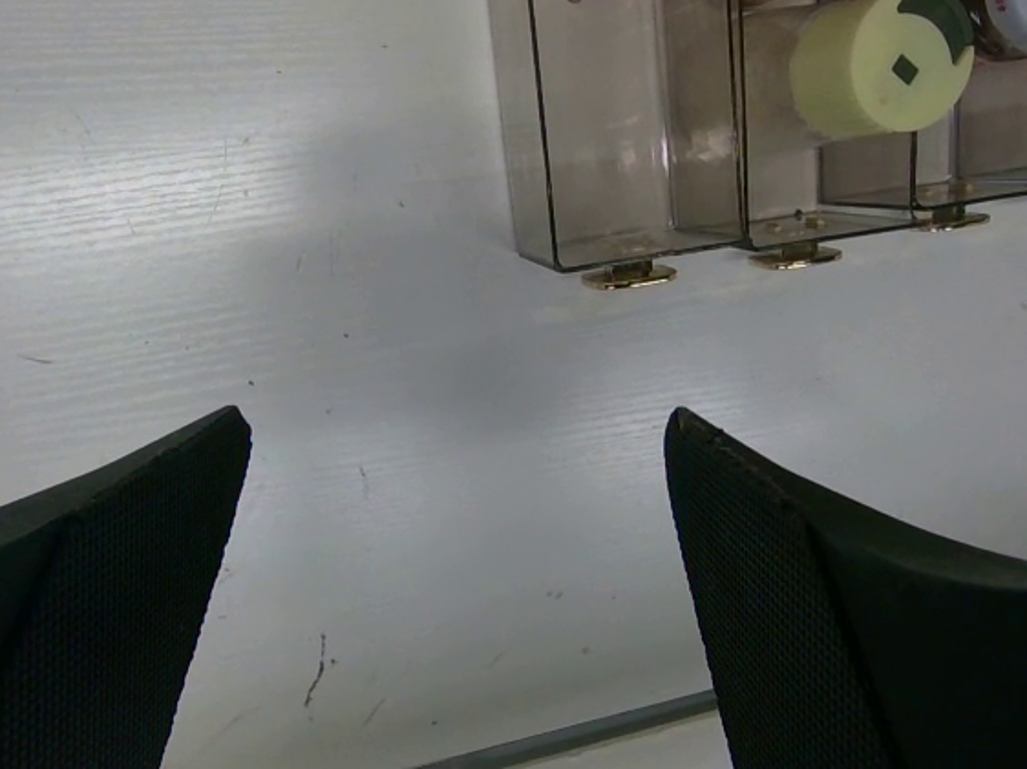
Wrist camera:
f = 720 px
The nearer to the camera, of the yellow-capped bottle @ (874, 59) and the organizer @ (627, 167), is the yellow-capped bottle.
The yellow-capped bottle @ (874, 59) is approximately 1.8 inches in width.
